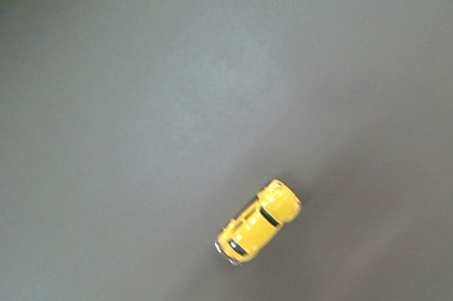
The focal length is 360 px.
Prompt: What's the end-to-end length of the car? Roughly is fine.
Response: 11 cm

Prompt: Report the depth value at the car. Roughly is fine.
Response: 40 cm

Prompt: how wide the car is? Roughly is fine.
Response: 5 cm

